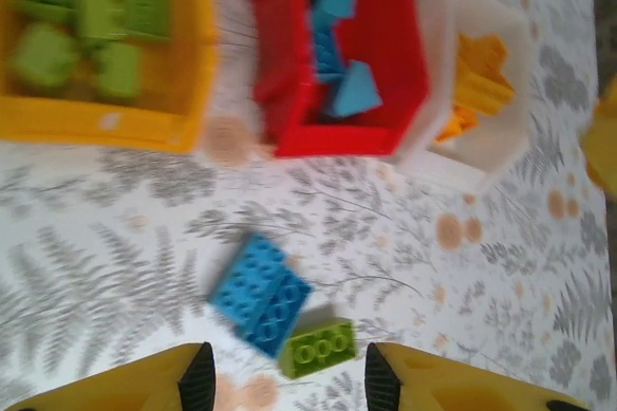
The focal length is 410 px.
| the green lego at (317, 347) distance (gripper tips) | 23.8 centimetres. |
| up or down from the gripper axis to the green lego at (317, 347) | Down. |
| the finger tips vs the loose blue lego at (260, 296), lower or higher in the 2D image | Lower. |
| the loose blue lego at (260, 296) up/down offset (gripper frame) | Down 11.5 centimetres. |
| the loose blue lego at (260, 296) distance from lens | 30.1 centimetres. |
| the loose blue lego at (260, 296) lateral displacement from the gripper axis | Left 1.9 centimetres. |
